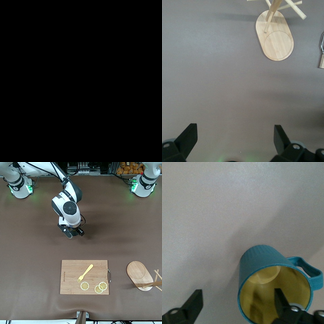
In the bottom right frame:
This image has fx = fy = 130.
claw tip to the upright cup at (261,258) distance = 51 mm
